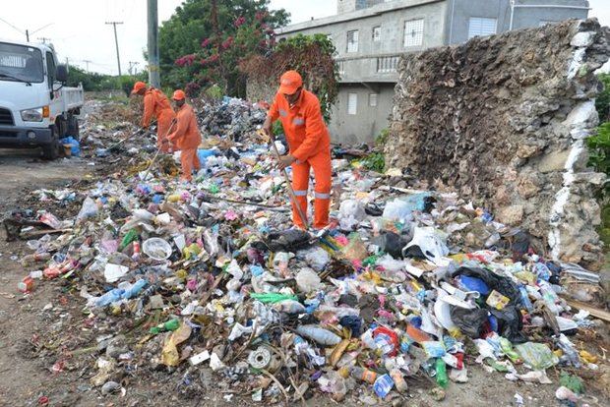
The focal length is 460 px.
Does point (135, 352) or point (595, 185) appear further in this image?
point (595, 185)

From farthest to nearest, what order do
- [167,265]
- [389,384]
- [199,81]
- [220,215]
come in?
1. [199,81]
2. [220,215]
3. [167,265]
4. [389,384]

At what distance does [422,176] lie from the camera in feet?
22.4

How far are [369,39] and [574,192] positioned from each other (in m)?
14.7

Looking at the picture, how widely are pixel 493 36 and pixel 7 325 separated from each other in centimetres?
559

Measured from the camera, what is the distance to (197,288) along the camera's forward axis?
382cm

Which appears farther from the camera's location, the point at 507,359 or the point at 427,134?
the point at 427,134

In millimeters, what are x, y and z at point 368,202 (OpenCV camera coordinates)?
(809, -19, 5879)

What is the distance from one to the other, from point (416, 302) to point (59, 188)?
245 inches

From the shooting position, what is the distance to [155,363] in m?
2.99

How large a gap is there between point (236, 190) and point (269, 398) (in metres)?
4.58

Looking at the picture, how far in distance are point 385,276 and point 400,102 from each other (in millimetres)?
4147

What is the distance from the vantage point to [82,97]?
42.2ft

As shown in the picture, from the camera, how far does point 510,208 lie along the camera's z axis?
4.89 meters

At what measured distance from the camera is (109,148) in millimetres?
10648

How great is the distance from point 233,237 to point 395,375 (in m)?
2.30

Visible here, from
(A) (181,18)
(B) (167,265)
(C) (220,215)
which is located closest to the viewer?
(B) (167,265)

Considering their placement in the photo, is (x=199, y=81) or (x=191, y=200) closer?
(x=191, y=200)

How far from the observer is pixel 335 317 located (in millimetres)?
3330

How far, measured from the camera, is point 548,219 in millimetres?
4418

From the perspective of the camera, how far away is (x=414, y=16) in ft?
50.7

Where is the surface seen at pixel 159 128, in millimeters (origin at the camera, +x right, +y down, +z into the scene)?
(-2745, -1424, 8719)

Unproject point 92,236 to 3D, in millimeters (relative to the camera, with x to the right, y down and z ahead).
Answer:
(-2207, 343, 4797)
